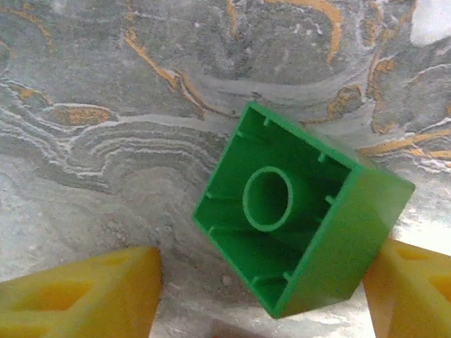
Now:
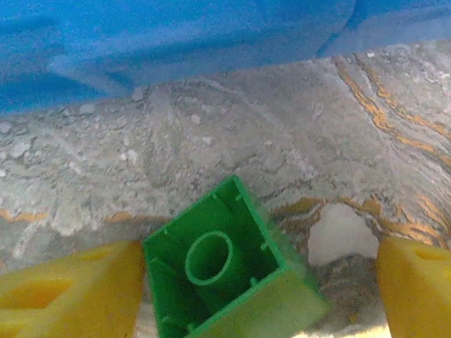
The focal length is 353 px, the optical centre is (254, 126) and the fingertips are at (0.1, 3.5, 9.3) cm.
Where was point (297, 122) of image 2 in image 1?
out of view
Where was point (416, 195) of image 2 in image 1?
out of view
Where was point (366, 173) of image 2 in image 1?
out of view
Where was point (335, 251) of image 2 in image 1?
[442, 30]
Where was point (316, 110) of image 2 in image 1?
out of view
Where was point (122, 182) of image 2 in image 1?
out of view
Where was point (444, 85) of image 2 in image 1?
out of view
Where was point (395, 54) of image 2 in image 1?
out of view
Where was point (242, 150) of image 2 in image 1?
out of view
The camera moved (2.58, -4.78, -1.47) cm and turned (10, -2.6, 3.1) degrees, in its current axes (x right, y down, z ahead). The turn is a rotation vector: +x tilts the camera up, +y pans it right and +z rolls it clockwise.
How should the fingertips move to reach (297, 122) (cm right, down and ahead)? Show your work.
Same point in image 1: out of view, so can't triangulate
Depth by eye ≈ 10.2 cm
Right of the camera = (x - centre x) * depth / focal length = (297 - 254) * 10.2 / 353 = 1.2 cm
Down from the camera = (y - centre y) * depth / focal length = (122 - 126) * 10.2 / 353 = -0.1 cm
Offset = (right, down, depth) - fingertips = (1.2, -0.1, 10.2) - (0.1, 3.5, 9.3) = (1.1, -3.6, 0.9) cm
Between the fingers? no
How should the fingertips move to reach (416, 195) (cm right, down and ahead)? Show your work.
Same point in image 1: out of view, so can't triangulate
Depth by eye ≈ 10.2 cm
Right of the camera = (x - centre x) * depth / focal length = (416 - 254) * 10.2 / 353 = 4.7 cm
Down from the camera = (y - centre y) * depth / focal length = (195 - 126) * 10.2 / 353 = 2.0 cm
Offset = (right, down, depth) - fingertips = (4.7, 2.0, 10.2) - (0.1, 3.5, 9.3) = (4.6, -1.5, 0.9) cm
Between the fingers? no
